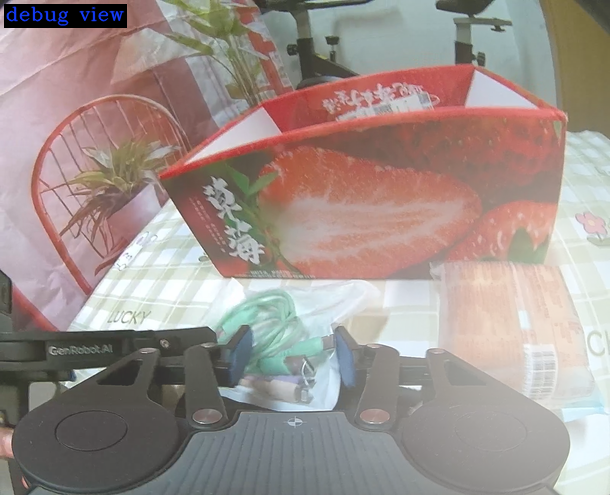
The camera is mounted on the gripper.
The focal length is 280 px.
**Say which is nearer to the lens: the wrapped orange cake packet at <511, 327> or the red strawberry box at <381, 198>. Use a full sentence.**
In this photo, of the wrapped orange cake packet at <511, 327> and the red strawberry box at <381, 198>, the one closer to the camera is the wrapped orange cake packet.

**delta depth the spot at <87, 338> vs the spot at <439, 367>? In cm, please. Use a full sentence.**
The spot at <87, 338> sits deeper in the scene than the spot at <439, 367>, by 3.5 centimeters.

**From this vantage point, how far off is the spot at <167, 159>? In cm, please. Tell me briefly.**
The spot at <167, 159> sits 61.7 centimeters from the camera.

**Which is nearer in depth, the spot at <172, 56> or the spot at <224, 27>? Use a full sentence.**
Of the spot at <224, 27> and the spot at <172, 56>, the one nearer the lens is the spot at <172, 56>.

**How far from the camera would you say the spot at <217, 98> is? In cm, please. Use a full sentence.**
The range from the camera to the spot at <217, 98> is 69.3 centimeters.

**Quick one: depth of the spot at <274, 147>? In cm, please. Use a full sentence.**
The range from the camera to the spot at <274, 147> is 17.0 centimeters.

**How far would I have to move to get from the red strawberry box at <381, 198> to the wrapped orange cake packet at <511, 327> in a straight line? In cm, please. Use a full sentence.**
The 3D distance between the red strawberry box at <381, 198> and the wrapped orange cake packet at <511, 327> comes to 11.0 centimeters.

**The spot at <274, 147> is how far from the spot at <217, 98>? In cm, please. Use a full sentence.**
The spot at <274, 147> lies at a distance from the spot at <217, 98> of about 69.2 centimeters.

